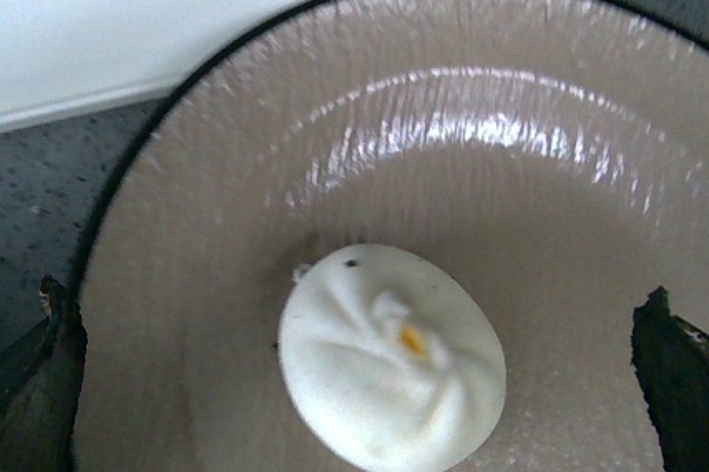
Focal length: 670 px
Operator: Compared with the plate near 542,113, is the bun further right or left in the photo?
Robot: Left.
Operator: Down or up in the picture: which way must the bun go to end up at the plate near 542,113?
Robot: Up.
